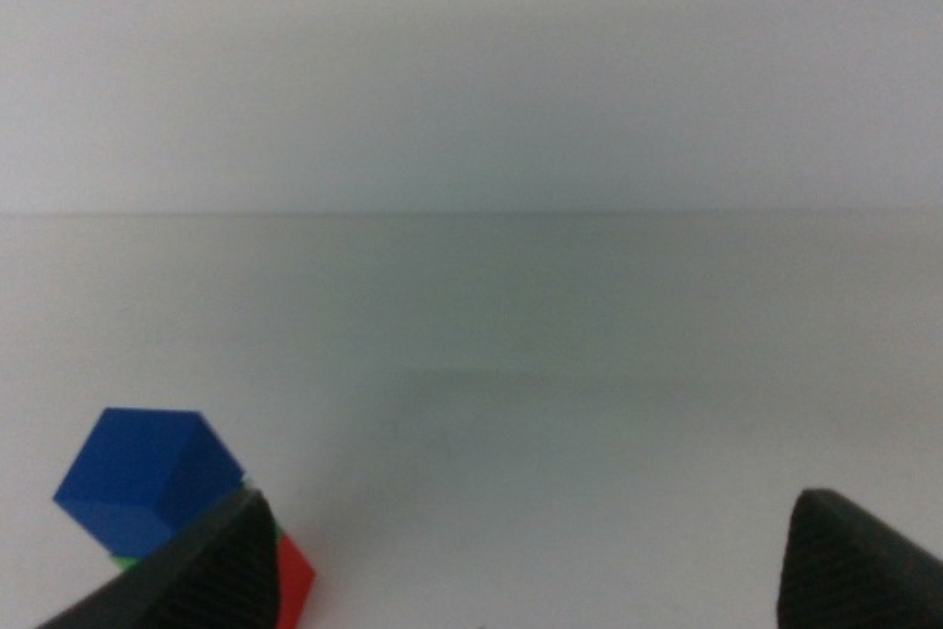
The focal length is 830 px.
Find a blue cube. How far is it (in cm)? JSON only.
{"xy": [152, 474], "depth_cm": 35.6}
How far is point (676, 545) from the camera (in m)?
0.45
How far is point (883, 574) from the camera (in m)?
0.09
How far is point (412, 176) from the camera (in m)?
0.69
